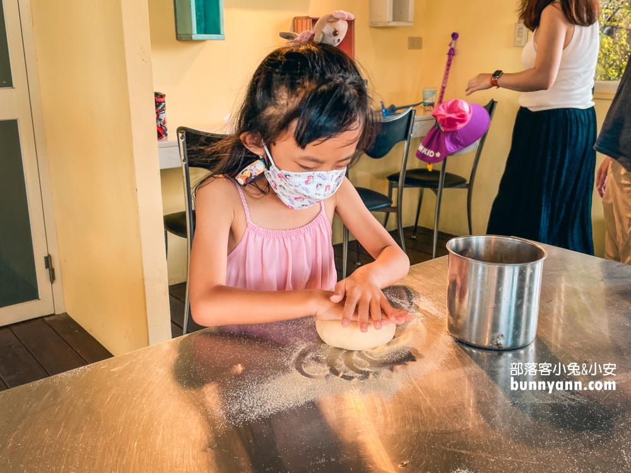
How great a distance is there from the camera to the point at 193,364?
2.51 ft

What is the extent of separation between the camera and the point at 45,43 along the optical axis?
7.06 ft

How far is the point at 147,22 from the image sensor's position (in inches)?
65.9

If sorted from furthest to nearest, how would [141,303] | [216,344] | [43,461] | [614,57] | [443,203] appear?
[443,203]
[614,57]
[141,303]
[216,344]
[43,461]

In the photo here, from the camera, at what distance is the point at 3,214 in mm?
2314

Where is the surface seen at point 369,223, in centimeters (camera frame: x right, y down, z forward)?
(12, -3, 130)

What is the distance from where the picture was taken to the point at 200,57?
2.89 meters

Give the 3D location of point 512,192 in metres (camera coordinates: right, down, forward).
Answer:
(0.86, -0.19, 2.56)

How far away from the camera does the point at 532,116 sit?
2.47m

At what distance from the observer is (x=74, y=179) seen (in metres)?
2.18

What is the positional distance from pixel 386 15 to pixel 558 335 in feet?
9.60

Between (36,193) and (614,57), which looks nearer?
(36,193)

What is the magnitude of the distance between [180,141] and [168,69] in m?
1.12

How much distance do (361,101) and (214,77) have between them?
2.08 meters

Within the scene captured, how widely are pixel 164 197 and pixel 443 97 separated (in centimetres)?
188

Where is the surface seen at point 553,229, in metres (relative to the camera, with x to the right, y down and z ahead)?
(1.03, -0.03, 2.53)

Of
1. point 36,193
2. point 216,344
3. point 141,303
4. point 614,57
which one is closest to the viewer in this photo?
point 216,344

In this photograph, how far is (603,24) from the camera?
9.67 feet

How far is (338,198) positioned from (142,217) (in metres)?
0.77

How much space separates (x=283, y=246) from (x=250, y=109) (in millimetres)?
312

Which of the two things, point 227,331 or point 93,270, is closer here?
point 227,331

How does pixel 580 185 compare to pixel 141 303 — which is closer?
pixel 141 303

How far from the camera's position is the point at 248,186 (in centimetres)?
122
